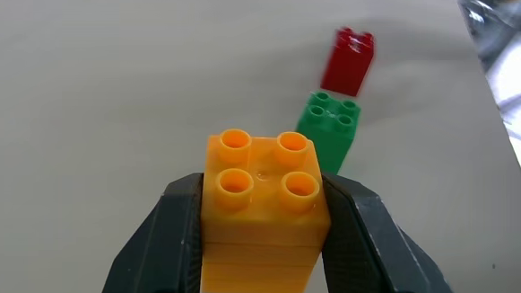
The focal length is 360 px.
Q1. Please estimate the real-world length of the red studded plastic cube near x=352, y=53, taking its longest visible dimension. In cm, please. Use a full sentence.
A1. The length of the red studded plastic cube near x=352, y=53 is about 4.5 cm.

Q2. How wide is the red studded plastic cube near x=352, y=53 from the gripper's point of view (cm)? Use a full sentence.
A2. The red studded plastic cube near x=352, y=53 is roughly 2.9 cm across.

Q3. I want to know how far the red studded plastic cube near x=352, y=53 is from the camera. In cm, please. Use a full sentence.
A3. The photo places the red studded plastic cube near x=352, y=53 at a depth of 25.2 cm.

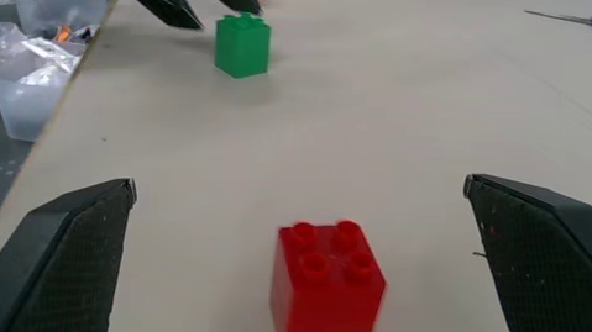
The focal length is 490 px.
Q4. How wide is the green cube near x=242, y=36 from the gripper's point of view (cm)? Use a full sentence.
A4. The green cube near x=242, y=36 is roughly 4.0 cm across.

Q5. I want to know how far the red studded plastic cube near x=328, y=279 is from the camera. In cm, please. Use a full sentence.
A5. The photo places the red studded plastic cube near x=328, y=279 at a depth of 15.8 cm.

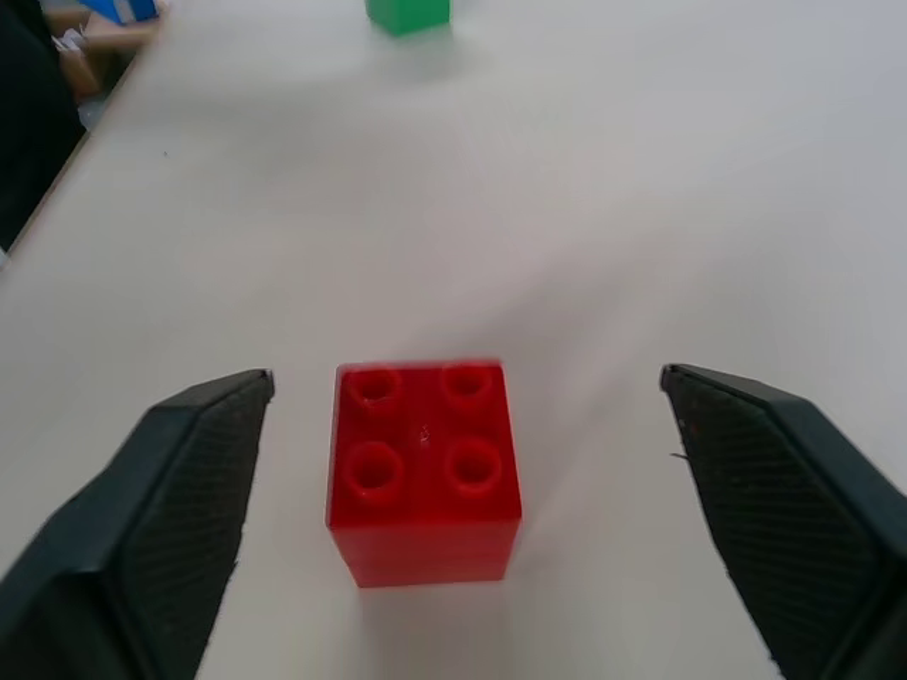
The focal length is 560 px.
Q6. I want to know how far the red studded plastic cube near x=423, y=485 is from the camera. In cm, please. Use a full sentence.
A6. The photo places the red studded plastic cube near x=423, y=485 at a depth of 9.8 cm.

